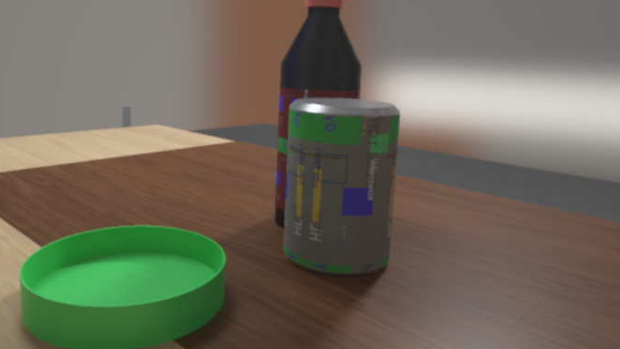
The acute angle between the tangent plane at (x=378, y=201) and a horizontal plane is 90°.
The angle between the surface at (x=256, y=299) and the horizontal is 0°.
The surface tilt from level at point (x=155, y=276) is 0°.
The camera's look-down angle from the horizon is 13°.
